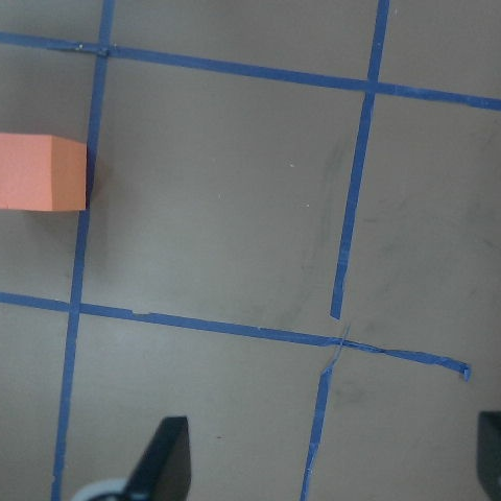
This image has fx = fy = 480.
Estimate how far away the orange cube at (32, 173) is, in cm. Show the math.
Actual span ≈ 5.9 cm
Opposite edges: (32, 210), (33, 135)
Span in pixels = √((33 - 32)² + (210 - 135)²) = 75 px
Distance = focal length · actual span / span in pixels = 480 · 5.9 / 75 = 37.8 cm
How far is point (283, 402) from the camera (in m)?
0.466
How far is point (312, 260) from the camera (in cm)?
45.1
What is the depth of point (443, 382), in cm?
46.3
